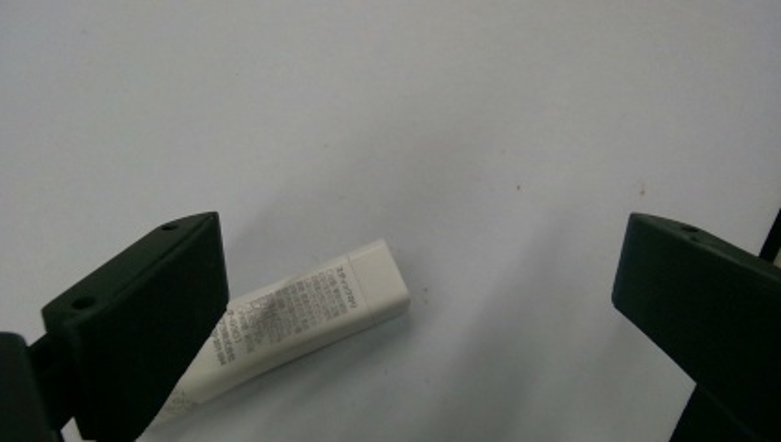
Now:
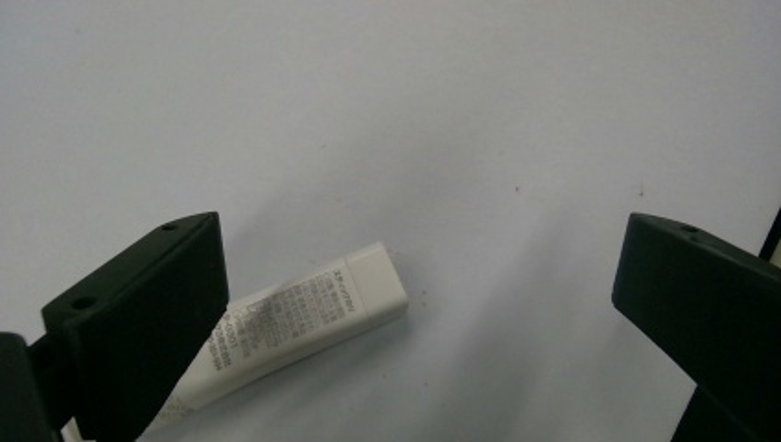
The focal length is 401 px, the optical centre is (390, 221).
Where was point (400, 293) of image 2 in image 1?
[402, 290]
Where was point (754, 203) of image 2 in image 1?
[755, 203]
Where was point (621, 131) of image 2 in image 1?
[622, 131]
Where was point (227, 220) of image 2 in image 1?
[228, 219]
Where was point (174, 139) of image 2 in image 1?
[179, 137]
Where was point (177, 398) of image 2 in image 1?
[182, 392]
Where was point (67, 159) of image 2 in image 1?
[74, 157]
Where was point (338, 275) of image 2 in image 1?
[340, 271]
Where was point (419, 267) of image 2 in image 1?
[420, 265]
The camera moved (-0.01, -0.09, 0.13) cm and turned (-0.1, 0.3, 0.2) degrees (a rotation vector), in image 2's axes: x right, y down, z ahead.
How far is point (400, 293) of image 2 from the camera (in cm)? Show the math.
Match in image 1: (402, 290)
Lens distortion: small
Without the rotation = (402, 290) rotated by (0.1, -0.3, -0.2) degrees = (400, 289)
Disparity in y = 289 - 293 = -4 px, too small to triangulate
Depth by eye: about 11.0 cm
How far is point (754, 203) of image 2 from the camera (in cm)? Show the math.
Match in image 1: (755, 203)
Lens distortion: small
Without the rotation = (755, 203) rotated by (0.1, -0.3, -0.2) degrees = (751, 201)
Disparity in x = 751 - 754 = -3 px, too small to triangulate
Depth by eye: about 13.5 cm
